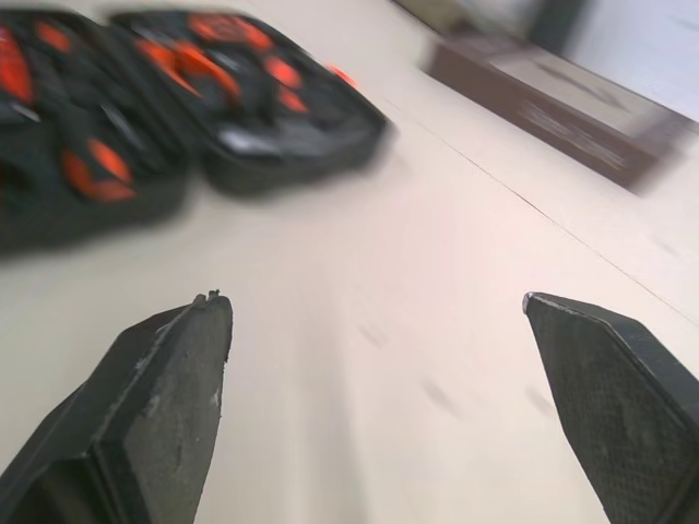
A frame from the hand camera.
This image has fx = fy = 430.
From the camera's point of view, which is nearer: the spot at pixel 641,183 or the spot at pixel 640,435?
spot at pixel 640,435
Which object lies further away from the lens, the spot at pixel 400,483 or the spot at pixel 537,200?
spot at pixel 537,200
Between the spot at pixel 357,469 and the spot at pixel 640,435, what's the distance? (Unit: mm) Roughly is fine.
122
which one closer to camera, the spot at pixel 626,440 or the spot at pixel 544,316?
spot at pixel 626,440
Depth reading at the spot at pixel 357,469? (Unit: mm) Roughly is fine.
163
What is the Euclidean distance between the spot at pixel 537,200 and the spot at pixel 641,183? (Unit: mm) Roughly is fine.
131
